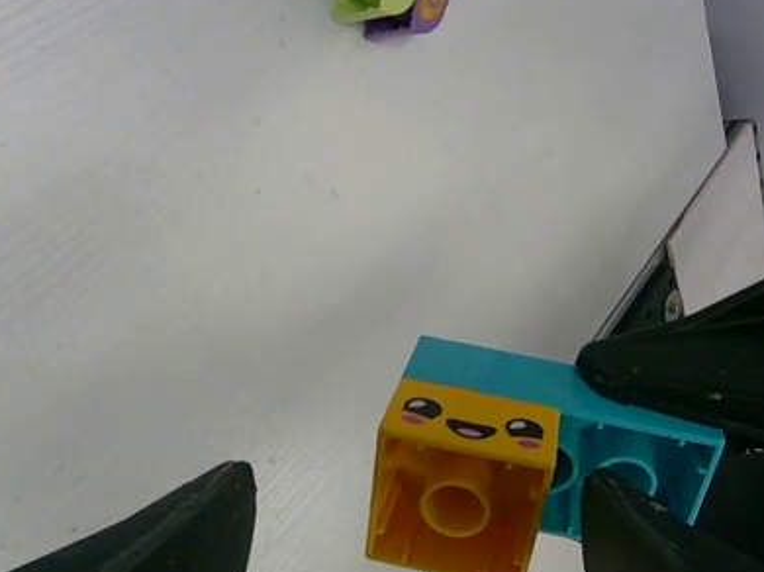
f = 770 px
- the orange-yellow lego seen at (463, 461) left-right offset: 9 millimeters to the right
